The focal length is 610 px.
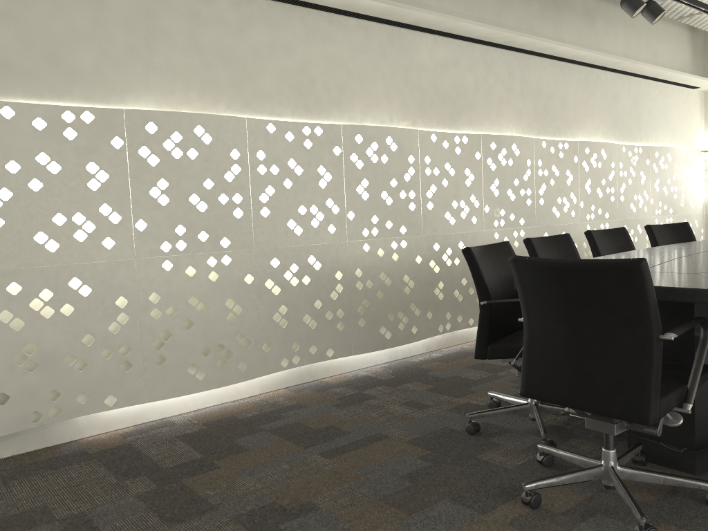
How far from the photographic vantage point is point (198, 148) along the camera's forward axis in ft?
9.39

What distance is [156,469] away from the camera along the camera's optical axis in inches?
89.1

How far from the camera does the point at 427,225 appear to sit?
12.6 ft

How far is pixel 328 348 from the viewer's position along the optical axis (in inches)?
134

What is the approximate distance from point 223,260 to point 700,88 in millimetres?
5523

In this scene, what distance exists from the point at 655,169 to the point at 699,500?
4.68 metres

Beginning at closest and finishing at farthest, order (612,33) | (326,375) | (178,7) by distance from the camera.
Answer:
(178,7) < (326,375) < (612,33)

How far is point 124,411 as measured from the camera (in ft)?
9.05

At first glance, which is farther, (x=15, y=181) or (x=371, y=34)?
(x=371, y=34)

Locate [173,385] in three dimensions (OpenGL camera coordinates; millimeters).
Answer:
(-829, -552, -2821)

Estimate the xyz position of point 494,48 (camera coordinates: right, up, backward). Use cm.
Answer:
(98, 152, -428)

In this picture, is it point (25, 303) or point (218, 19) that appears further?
point (218, 19)

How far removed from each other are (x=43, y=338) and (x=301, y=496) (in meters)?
1.28

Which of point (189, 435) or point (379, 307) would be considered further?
point (379, 307)

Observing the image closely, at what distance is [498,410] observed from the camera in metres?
2.49

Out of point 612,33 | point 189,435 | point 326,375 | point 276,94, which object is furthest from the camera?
point 612,33

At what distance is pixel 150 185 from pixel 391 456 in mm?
1564

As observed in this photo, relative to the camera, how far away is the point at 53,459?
2.42 meters

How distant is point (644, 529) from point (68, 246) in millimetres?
2268

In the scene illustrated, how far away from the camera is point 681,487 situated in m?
1.80

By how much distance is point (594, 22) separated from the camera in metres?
5.08

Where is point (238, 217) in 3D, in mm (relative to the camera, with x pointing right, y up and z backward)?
(-579, 242, -3083)

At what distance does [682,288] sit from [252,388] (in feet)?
6.98
